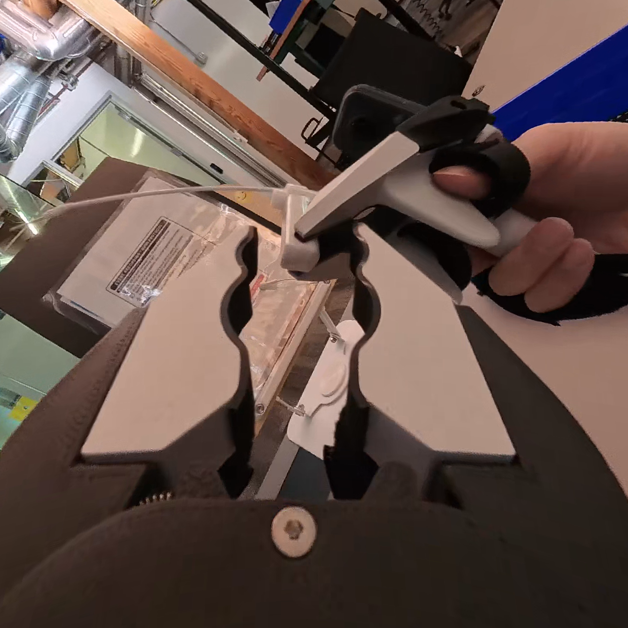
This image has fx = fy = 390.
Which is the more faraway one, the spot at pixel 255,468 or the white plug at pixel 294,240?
the spot at pixel 255,468
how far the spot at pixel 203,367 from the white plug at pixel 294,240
0.061m
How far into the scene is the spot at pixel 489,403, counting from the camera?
0.074m
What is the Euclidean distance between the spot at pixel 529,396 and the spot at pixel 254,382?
0.452m
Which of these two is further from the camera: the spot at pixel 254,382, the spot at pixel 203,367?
the spot at pixel 254,382
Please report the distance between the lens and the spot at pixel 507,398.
0.075m
